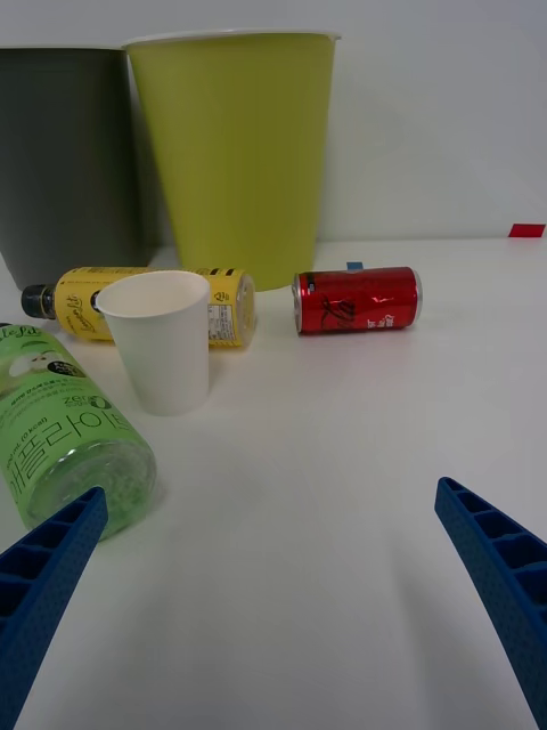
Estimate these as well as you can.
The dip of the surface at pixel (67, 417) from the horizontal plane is 3°.
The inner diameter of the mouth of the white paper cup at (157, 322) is 0.064 metres.
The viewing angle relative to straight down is 58°.
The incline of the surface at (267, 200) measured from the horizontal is 85°.
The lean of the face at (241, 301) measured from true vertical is 2°.
